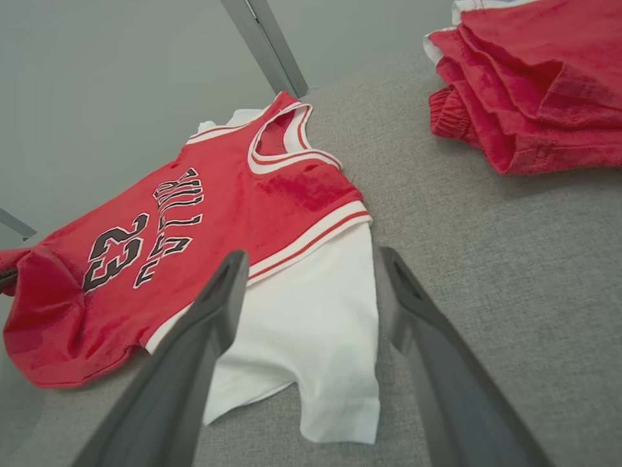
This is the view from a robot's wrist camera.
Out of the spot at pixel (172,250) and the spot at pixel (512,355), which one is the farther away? The spot at pixel (172,250)
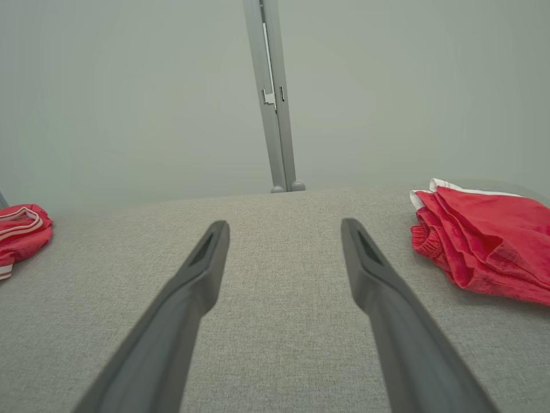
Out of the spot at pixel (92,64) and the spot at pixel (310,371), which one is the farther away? The spot at pixel (92,64)
